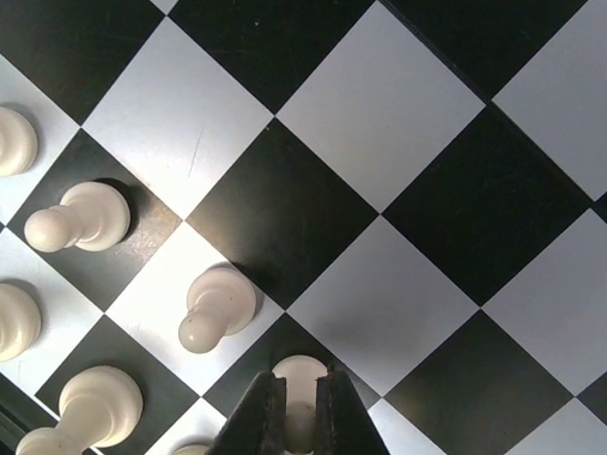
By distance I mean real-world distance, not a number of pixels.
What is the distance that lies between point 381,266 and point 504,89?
0.149 ft

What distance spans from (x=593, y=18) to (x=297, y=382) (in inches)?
3.80

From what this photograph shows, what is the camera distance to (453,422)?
11.2 centimetres

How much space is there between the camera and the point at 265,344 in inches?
4.40

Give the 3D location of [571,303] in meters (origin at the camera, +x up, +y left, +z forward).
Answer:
(-0.017, -0.060, 0.104)

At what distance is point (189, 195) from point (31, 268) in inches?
1.76

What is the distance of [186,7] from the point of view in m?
0.10

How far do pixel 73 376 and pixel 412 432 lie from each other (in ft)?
0.28

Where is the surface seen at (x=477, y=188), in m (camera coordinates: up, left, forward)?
(0.008, -0.037, 0.101)

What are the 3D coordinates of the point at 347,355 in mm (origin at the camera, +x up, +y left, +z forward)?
(-30, -10, 111)

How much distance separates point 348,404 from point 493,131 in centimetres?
6.4

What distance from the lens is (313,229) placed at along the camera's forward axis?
4.17 inches

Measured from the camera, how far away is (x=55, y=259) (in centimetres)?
11.2

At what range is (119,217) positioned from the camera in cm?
10.4

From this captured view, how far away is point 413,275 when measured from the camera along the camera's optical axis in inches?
4.17

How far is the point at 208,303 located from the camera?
0.313 feet

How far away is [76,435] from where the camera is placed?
99 millimetres
